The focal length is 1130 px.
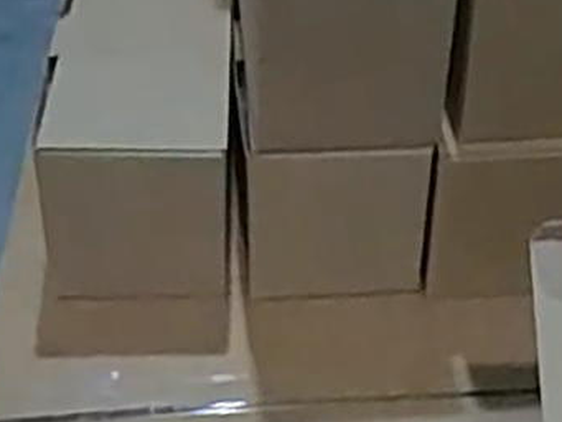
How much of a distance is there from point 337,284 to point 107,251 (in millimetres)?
119

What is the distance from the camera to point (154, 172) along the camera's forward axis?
0.552m

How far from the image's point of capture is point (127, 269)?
0.592 m

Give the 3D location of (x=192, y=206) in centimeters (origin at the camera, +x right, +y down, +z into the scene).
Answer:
(-4.4, -0.2, 56.5)

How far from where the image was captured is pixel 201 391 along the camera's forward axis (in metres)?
0.552

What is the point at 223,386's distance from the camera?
55.4cm

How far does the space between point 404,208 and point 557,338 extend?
0.173 m

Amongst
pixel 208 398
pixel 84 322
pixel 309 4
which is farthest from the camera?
pixel 84 322

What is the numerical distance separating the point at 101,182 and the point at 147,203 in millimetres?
25

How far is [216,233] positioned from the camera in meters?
0.577

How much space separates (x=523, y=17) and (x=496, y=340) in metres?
0.190

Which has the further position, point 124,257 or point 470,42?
point 124,257

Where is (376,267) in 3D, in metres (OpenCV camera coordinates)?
(0.050, 0.030, 0.594)

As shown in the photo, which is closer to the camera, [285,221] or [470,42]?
[470,42]

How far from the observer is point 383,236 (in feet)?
1.908

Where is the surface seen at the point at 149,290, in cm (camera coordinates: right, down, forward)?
(-6.8, 4.1, 60.0)

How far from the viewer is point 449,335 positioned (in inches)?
24.17

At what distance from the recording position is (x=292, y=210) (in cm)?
57.0

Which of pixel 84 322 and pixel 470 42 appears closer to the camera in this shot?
pixel 470 42

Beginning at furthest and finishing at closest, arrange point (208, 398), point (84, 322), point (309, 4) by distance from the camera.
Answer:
point (84, 322), point (208, 398), point (309, 4)

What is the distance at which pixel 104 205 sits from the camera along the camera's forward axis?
56.5 centimetres

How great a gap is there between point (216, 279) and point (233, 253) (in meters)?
0.019

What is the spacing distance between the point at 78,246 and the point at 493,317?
22.2 centimetres
